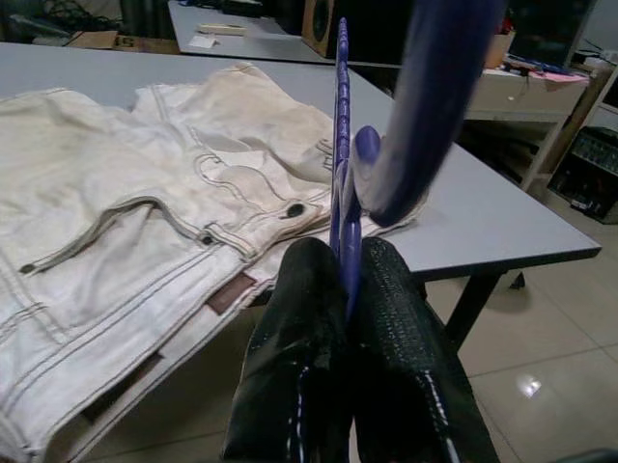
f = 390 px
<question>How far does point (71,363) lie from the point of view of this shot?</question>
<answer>Roughly 22.0 cm</answer>
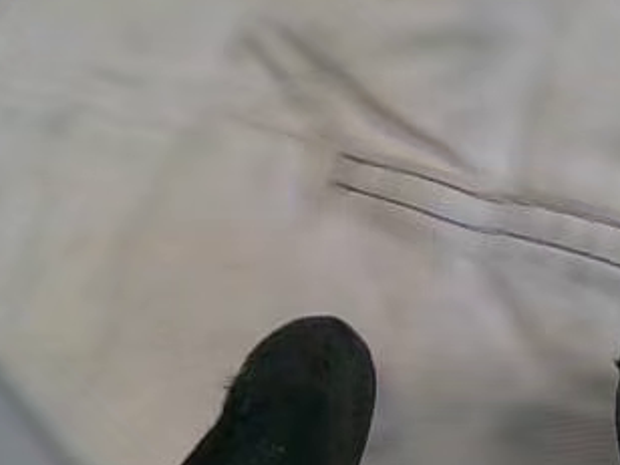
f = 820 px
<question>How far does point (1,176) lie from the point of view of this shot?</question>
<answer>Roughly 29.2 cm</answer>
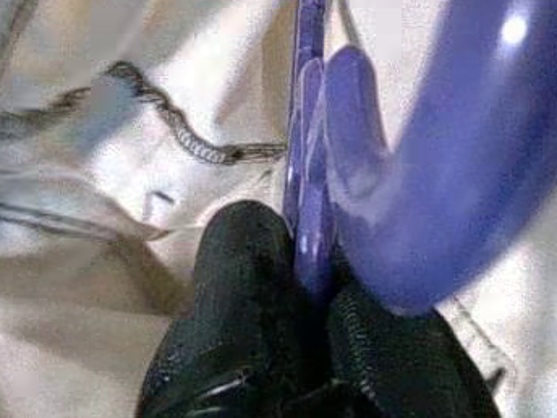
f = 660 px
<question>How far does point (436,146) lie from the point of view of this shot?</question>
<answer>Roughly 6.8 cm</answer>
